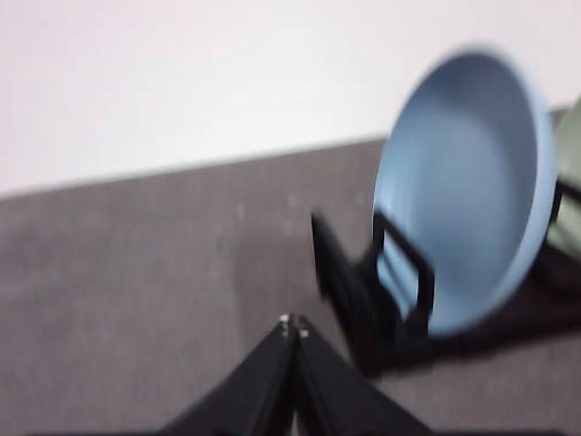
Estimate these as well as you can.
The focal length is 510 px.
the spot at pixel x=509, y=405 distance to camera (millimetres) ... 309
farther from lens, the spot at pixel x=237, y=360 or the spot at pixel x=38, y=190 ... spot at pixel x=38, y=190
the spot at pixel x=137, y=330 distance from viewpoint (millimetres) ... 418
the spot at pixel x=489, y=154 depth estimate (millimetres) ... 346
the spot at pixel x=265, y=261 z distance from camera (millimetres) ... 497
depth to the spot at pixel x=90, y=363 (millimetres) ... 388
